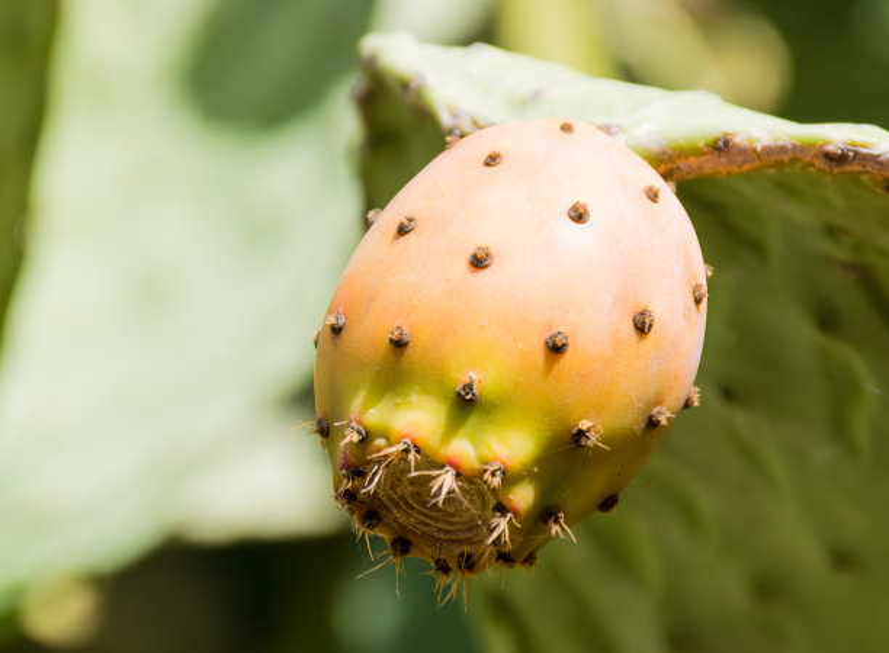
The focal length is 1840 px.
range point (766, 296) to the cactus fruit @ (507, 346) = 8.7 cm
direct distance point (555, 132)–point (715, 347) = 7.2 cm
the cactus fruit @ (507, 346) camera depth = 24.0 cm
